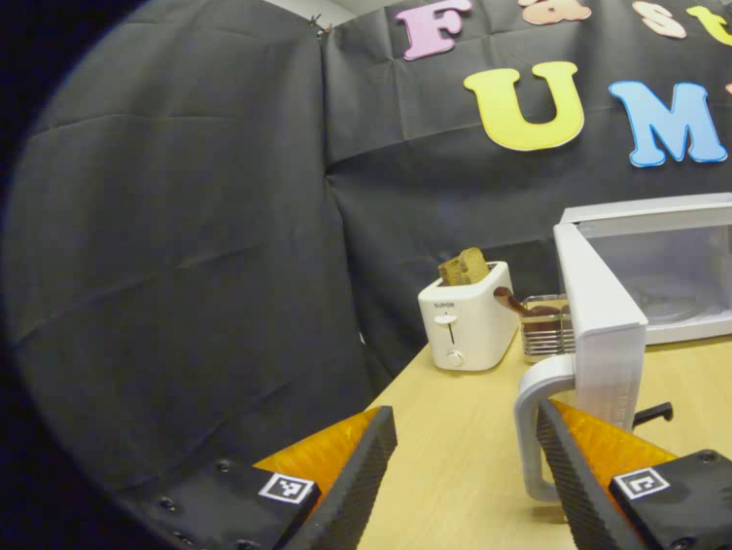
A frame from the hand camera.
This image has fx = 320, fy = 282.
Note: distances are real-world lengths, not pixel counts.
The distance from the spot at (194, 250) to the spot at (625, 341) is 769mm.
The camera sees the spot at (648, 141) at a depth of 517mm.
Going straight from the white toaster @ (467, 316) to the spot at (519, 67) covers 861mm.
